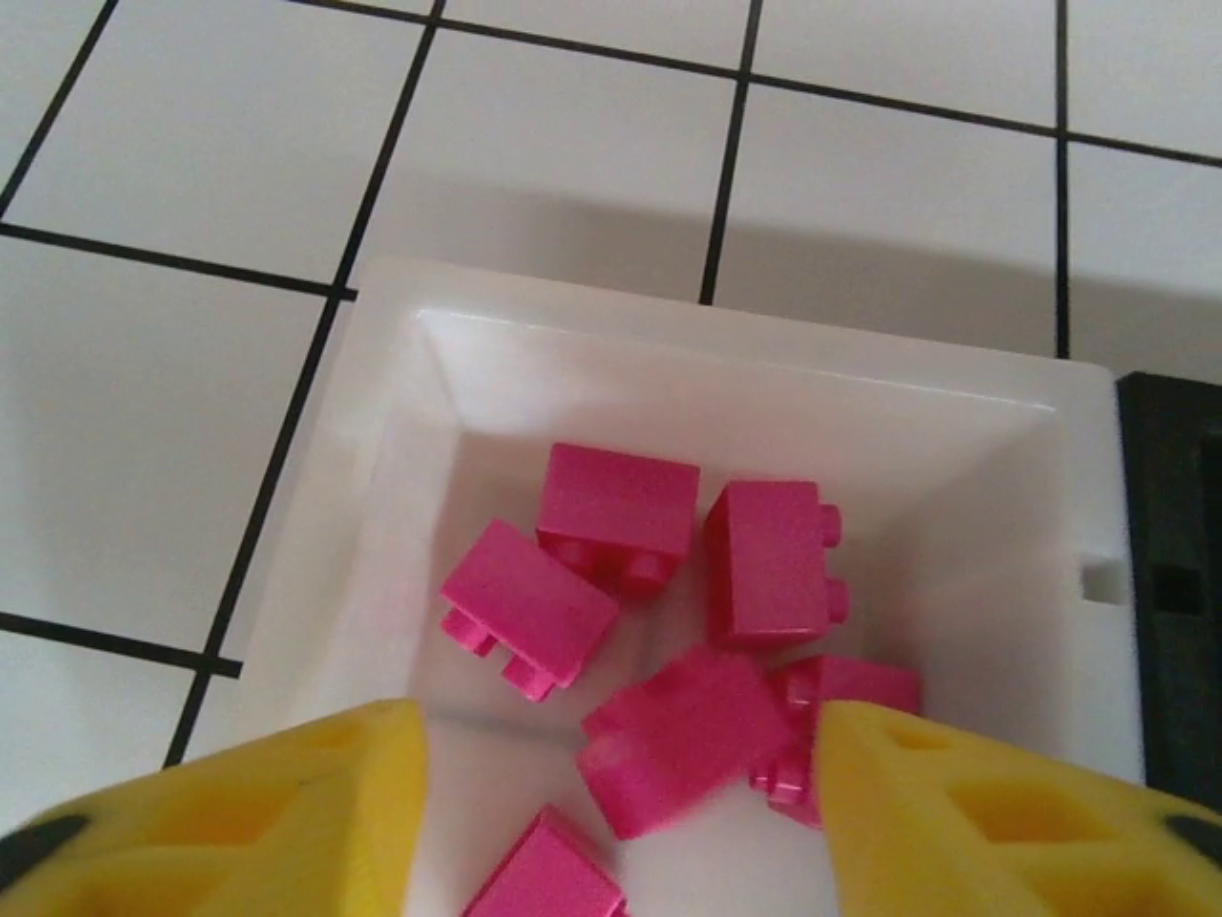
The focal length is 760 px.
> which direction does the white tray near x=969, y=463 need to be dragged to reach the hot pink lego near x=770, y=530, right or left?
left
> Assess: is the hot pink lego near x=770, y=530 too wide for a finger spread of 2.1 in? Write 1 for yes and 0 for no.
0
